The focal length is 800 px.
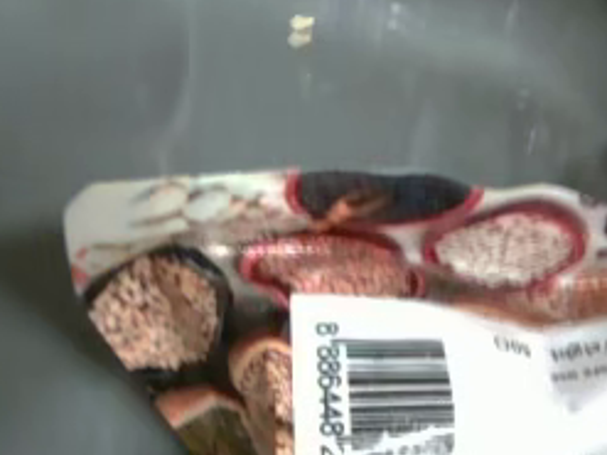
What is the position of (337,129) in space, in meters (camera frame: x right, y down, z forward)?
(0.005, -0.015, 0.124)

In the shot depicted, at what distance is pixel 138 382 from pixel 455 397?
4.7cm

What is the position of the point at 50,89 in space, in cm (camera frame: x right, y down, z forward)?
(-3.5, -1.9, 11.6)

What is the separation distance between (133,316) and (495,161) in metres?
0.062

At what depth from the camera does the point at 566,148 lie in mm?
128

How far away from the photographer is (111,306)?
105 millimetres

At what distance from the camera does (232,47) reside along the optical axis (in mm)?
122

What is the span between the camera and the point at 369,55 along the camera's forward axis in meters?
0.126

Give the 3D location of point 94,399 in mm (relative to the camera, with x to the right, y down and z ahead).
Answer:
(-29, 24, 111)

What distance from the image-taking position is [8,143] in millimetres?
114

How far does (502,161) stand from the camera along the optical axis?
12.8 centimetres

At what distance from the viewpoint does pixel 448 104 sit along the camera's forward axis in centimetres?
12.7

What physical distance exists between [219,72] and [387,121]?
2.7 centimetres

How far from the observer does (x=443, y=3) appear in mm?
125

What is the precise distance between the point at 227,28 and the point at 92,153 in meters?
0.027

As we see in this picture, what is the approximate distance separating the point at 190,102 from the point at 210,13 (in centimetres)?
1.4

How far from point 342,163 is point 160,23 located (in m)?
0.034

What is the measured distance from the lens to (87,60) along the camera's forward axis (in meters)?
0.118
